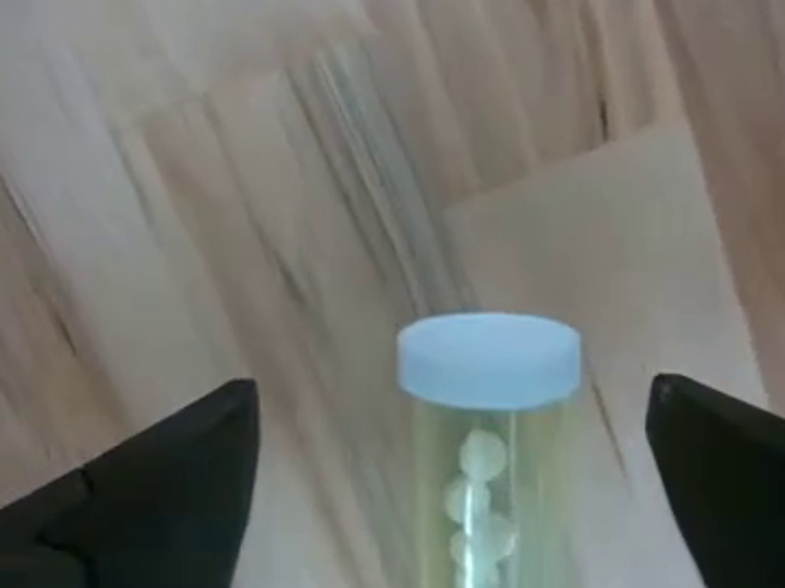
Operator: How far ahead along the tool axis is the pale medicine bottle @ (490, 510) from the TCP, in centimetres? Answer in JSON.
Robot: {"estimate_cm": 0.8}
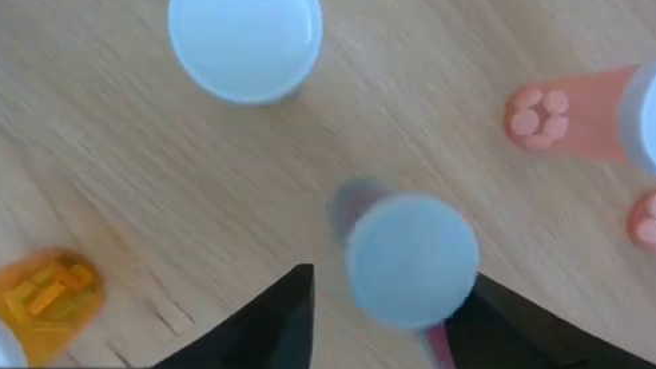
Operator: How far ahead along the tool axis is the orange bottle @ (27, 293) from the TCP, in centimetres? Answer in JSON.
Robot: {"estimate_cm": 3.7}
